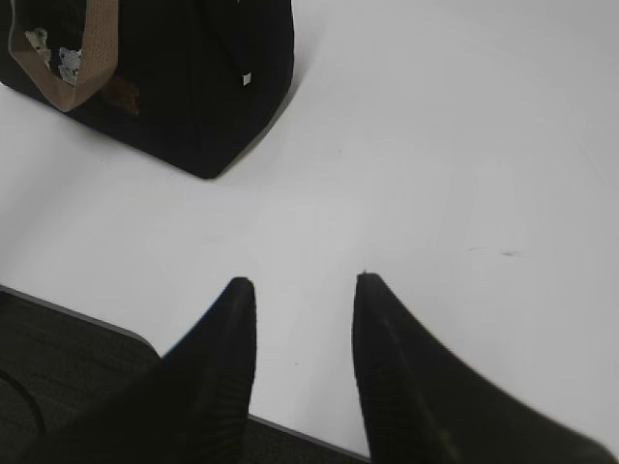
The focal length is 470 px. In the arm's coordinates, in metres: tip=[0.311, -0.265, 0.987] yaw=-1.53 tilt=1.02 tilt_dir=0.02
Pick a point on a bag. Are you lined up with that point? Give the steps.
Bag: at (193, 77)
Going straight down, the gripper lands at: (293, 446)
Error right in the picture ≈ -0.076 m
Error up in the picture ≈ 0.244 m
Picture right, in the arm's axes = (cos(yaw), sin(yaw)) = (cos(-1.53), sin(-1.53)) = (0.041, -0.999)
Picture up, in the arm's axes = (-sin(yaw), cos(yaw)) = (0.999, 0.041)
Move = error right × picture right + error up × picture up = -0.076 × (0.041, -0.999) + 0.244 × (0.999, 0.041) = (0.241, 0.086) m
Target = tip + move = (0.311, -0.265) + (0.241, 0.086) = (0.552, -0.179) m
Distance to move = √(0.241² + 0.086²) = 0.256 m
Lined up (within 0.02 m)? 0.256 ≥ 0.02, so no
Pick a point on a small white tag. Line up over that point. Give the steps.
Small white tag: at (246, 78)
Going straight down, the gripper lands at: (293, 446)
Error right in the picture ≈ -0.039 m
Error up in the picture ≈ 0.268 m
Picture right, in the arm's axes = (cos(yaw), sin(yaw)) = (cos(-1.53), sin(-1.53)) = (0.041, -0.999)
Picture up, in the arm's axes = (-sin(yaw), cos(yaw)) = (0.999, 0.041)
Move = error right × picture right + error up × picture up = -0.039 × (0.041, -0.999) + 0.268 × (0.999, 0.041) = (0.266, 0.050) m
Target = tip + move = (0.311, -0.265) + (0.266, 0.050) = (0.577, -0.215) m
Distance to move = √(0.266² + 0.050²) = 0.271 m
Lined up before the move (within 0.02 m)? 0.271 ≥ 0.02, so no
